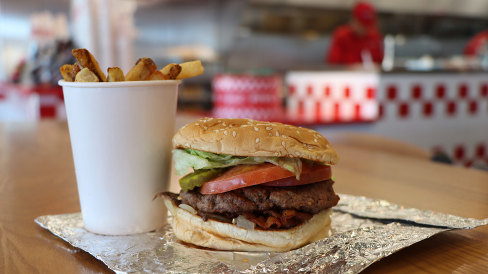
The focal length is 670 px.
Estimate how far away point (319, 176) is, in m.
0.480
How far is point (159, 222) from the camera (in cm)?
49.0
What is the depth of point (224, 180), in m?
0.460
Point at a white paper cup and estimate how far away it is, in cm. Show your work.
Position in the image: (121, 151)
Opposite edges: (120, 82), (124, 234)
Apparent span = √((124 - 120)² + (234 - 82)²) = 152 px
Actual span ≈ 10.4 cm
Depth = focal length · actual span / apparent span = 670 · 10.4 / 152 = 45.8 cm
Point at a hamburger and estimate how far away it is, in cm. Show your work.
Position in the image: (251, 185)
Opposite edges: (159, 194), (332, 189)
Apparent span = √((332 - 159)² + (194 - 189)²) = 173 px
Actual span ≈ 11.8 cm
Depth = focal length · actual span / apparent span = 670 · 11.8 / 173 = 45.7 cm
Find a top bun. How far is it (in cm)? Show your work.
Position in the image: (254, 139)
Opposite edges: (176, 132), (334, 150)
Apparent span = √((334 - 176)² + (150 - 132)²) = 159 px
Actual span ≈ 10.7 cm
Depth = focal length · actual span / apparent span = 670 · 10.7 / 159 = 45.1 cm
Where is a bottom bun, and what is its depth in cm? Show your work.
Position in the image: (247, 237)
Opposite edges: (173, 231), (328, 234)
Apparent span = √((328 - 173)² + (234 - 231)²) = 155 px
Actual span ≈ 10.6 cm
Depth = focal length · actual span / apparent span = 670 · 10.6 / 155 = 45.8 cm
